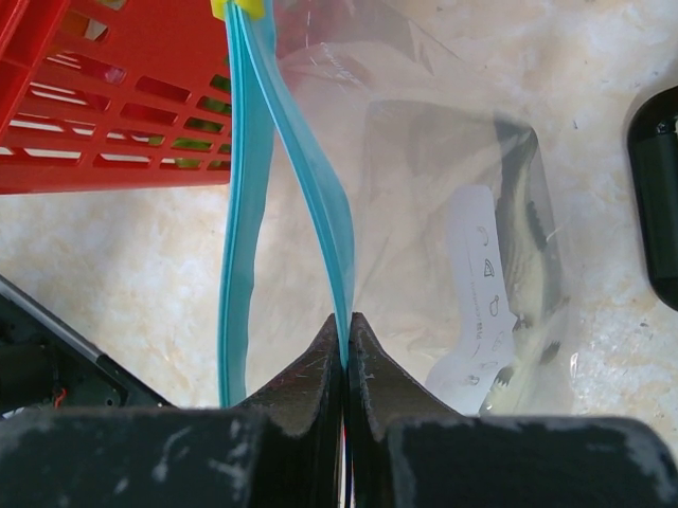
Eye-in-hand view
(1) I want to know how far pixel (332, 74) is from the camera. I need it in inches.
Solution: 14 inches
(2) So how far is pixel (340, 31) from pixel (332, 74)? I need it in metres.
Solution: 0.03 metres
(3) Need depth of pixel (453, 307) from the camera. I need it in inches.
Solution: 13 inches
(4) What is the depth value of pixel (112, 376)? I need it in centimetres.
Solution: 45 centimetres
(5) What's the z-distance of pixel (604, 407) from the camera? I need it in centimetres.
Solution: 30 centimetres
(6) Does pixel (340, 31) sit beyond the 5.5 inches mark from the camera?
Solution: yes
